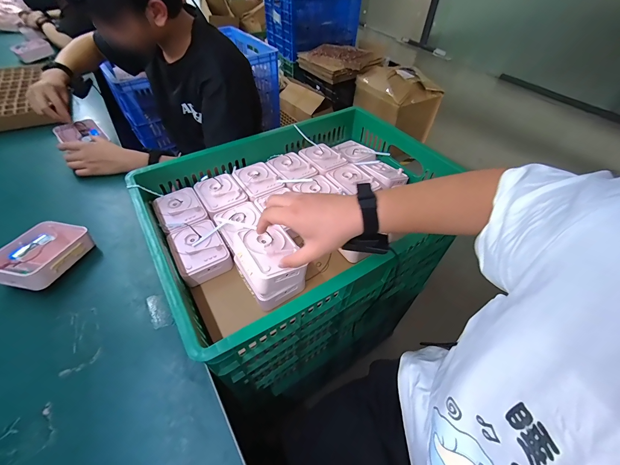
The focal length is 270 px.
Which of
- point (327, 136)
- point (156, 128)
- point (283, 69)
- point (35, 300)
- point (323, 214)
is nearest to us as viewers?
point (323, 214)

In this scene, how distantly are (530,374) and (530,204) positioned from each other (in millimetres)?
178

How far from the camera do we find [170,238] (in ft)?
1.843

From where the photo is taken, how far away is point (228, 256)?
1.782 ft

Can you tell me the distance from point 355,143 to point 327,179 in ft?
0.759

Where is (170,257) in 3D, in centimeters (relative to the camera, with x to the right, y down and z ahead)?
(-27.2, 4.9, 53.6)

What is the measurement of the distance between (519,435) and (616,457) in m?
0.080

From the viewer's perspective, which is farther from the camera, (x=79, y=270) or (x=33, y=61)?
(x=33, y=61)

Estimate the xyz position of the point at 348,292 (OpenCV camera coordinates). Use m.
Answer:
(0.072, 0.114, 0.521)

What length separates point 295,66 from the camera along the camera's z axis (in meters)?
2.069

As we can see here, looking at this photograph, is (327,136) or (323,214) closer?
(323,214)

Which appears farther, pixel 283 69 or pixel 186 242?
pixel 283 69

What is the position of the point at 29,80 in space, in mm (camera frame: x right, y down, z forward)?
(-958, -521, 937)

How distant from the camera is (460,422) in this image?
1.015 feet

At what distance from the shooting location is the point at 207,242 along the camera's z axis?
55.9 centimetres

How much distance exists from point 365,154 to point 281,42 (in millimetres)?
1791

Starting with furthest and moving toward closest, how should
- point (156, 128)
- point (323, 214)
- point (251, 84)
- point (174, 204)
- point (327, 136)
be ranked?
point (156, 128), point (327, 136), point (251, 84), point (174, 204), point (323, 214)

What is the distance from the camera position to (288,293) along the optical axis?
50.4 centimetres

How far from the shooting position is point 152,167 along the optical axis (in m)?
0.609

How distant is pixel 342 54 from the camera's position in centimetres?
179.0

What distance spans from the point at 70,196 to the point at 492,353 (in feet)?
2.799

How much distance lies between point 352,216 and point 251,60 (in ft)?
3.594

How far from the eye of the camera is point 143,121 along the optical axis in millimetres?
1033
